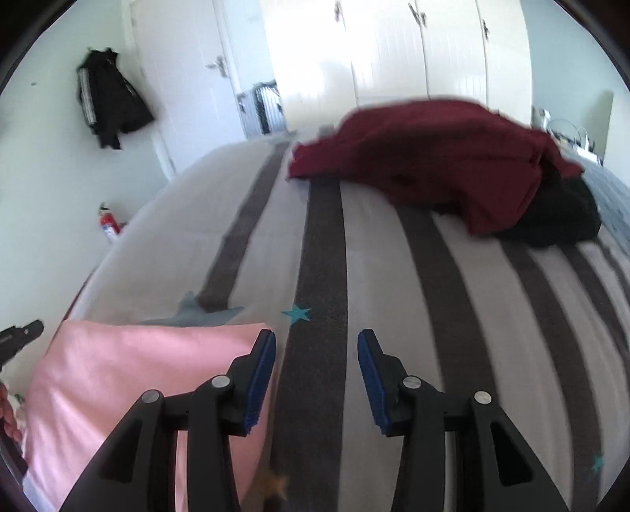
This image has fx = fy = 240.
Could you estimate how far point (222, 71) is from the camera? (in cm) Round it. 131 centimetres, roughly.
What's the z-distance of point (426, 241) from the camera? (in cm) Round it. I'd say 23 centimetres.
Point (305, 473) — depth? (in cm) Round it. Its depth is about 11 centimetres.
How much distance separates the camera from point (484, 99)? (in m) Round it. Estimated at 0.87 metres.
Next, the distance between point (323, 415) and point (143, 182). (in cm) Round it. 230 centimetres or so.
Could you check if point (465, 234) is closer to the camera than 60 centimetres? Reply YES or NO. YES
